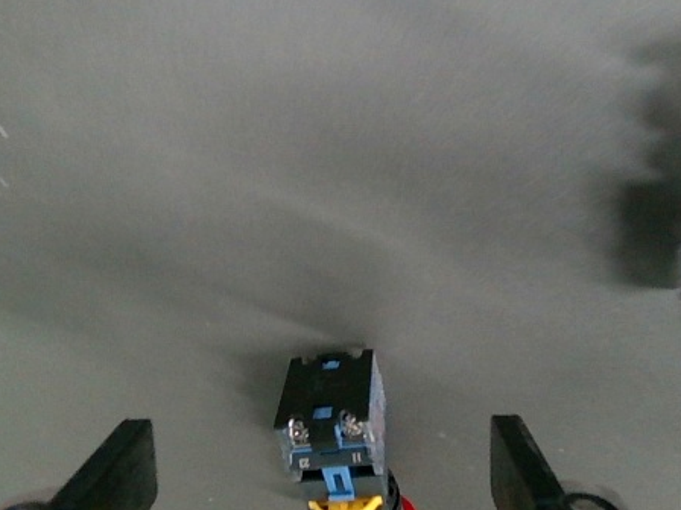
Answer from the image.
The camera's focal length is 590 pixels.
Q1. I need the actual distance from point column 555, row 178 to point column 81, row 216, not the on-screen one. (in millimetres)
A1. Somewhere around 141 mm.

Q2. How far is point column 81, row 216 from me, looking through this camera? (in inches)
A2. The depth is 7.2 in.

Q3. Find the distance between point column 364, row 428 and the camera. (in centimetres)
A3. That's 16.7 cm.

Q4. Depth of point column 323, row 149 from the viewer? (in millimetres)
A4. About 164 mm from the camera.

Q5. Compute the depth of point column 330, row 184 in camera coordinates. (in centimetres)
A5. Looks like 16.9 cm.

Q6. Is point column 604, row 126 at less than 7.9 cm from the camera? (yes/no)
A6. no

